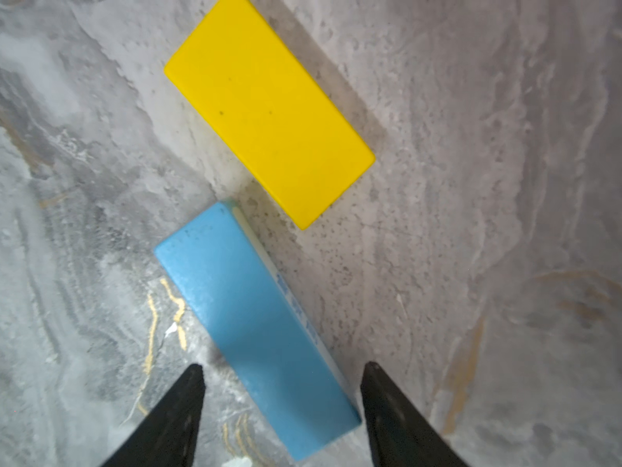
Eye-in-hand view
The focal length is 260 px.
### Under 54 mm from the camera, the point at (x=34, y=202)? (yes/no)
no

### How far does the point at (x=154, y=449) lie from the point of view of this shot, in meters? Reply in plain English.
The point at (x=154, y=449) is at a depth of 0.058 m.

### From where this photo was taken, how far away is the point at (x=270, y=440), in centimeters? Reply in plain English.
The range from the camera to the point at (x=270, y=440) is 10.8 cm.

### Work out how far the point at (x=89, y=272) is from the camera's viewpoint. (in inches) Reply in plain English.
The point at (x=89, y=272) appears at a camera distance of 3.6 in.

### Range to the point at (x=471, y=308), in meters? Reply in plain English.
Measured from the camera, the point at (x=471, y=308) is 0.103 m away.

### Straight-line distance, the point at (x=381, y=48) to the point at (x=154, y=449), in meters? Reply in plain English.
From the point at (x=381, y=48) to the point at (x=154, y=449) it is 0.122 m.

